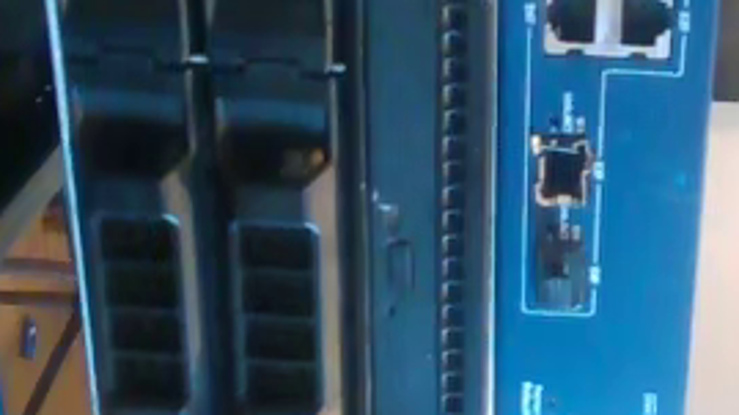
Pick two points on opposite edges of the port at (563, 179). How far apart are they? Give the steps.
Actual size ≈ 1.5 cm
Opposite edges: (563, 136), (563, 204)
Size in pixels = 204 - 136 = 68 px
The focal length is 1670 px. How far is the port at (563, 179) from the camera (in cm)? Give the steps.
Depth = focal length * actual size / size in pixels = 1670 * 1.5 / 68 = 36.8 cm
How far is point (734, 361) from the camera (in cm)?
323.7
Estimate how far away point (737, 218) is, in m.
3.07
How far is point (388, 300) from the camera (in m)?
0.35
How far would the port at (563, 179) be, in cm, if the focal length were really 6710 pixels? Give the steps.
Depth = focal length * actual size / size in pixels = 6710 * 1.5 / 68 = 148.0 cm
